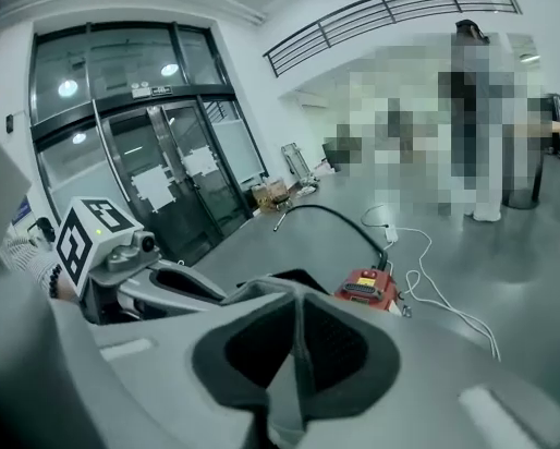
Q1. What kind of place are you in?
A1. A large indoor hall with a grey floor

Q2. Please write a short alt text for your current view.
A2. Wide-angle view past a gripper of a red device with a black hose on the floor of a bright hall.

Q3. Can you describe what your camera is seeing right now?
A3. Beyond a gripper in the foreground, a red device with a black hose sits on a grey floor near a white cable, with dark-framed glass doors on the left and a partly pixelated person standing on the right.

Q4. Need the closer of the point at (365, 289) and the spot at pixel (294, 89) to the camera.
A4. The nearer one is the point at (365, 289).

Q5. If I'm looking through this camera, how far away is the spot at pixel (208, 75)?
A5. The camera is 2.52 metres from the spot at pixel (208, 75).

